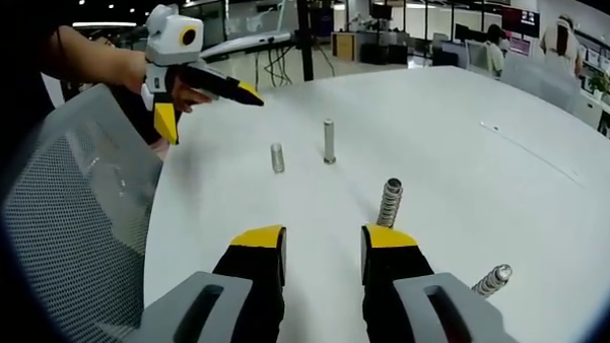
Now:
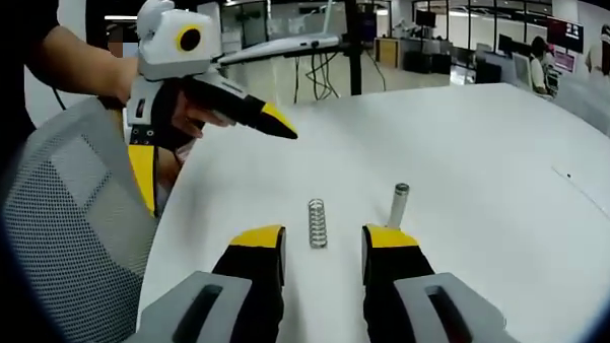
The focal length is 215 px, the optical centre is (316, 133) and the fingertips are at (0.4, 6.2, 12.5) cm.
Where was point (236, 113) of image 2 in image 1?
[219, 89]
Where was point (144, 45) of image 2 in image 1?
[154, 40]
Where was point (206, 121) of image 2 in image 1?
[195, 99]
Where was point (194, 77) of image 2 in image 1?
[188, 64]
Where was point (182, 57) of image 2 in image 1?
[183, 49]
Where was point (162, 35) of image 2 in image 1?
[169, 33]
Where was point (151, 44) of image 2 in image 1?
[161, 40]
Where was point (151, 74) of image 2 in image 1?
[161, 61]
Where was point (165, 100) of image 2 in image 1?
[169, 81]
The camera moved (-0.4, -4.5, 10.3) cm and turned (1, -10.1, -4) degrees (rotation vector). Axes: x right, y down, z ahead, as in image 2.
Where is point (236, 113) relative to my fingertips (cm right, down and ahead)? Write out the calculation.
In image 1: (219, 89)
Lens distortion: too large to triangulate
Depth ≈ 21.3 cm
Right of the camera ≈ -8.3 cm
Down from the camera ≈ -2.1 cm
Offset = (right, down, depth) - fingertips = (-8.3, -2.1, 21.3) - (0.4, 6.2, 12.5) = (-8.7, -8.3, 8.8) cm
Would the fingertips close on that exact spot? no
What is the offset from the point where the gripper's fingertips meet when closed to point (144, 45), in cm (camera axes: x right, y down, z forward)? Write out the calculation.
In image 1: (154, 40)
Lens distortion: significant, but it mostly cancels in the depth
Corrected for the turn = (154, 40) rotated by (-1, 10.1, 4) degrees = (214, 45)
Shift in x = 214 - 144 = 70 px
Pixels from centre = 214 - 316 = -102 px
Depth = (focal length · move right - pixels from centre · move ahead) / shift = (215 · (-0.4) - (-102) · 10.3) / 70 = (-86 - (-1050.6)) / 70 = 964.6 / 70 = 13.8 cm
Right of the camera ≈ -15.8 cm
Down from the camera ≈ -8.2 cm
Offset = (right, down, depth) - fingertips = (-15.8, -8.2, 13.8) - (0.4, 6.2, 12.5) = (-16.2, -14.4, 1.3) cm
Would the fingertips close on that exact spot? no
